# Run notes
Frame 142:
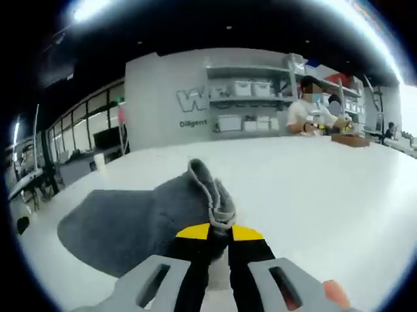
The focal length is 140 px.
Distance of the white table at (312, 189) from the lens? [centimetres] Depth: 25 cm.
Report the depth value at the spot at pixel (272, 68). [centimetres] Depth: 179 cm.
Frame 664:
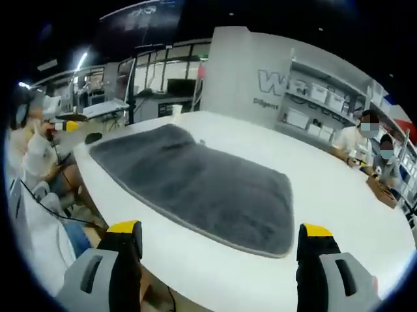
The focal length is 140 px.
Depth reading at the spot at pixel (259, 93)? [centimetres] Somewhere near 241 cm.
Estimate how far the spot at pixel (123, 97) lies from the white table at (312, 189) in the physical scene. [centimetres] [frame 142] My estimate is 378 cm.
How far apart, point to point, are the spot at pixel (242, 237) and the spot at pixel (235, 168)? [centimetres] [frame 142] About 35 cm apart.
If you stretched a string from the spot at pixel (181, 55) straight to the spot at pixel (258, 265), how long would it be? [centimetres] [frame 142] Around 314 cm, point to point.
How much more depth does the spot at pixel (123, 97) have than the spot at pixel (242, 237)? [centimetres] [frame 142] Depth difference is 248 cm.
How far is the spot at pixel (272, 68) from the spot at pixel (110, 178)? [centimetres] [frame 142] Around 254 cm, point to point.
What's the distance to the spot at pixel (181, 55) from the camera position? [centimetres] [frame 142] Maybe 214 cm.
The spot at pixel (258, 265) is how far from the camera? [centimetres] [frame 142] Estimated at 6 cm.
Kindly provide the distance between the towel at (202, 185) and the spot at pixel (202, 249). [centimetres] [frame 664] ~16 cm
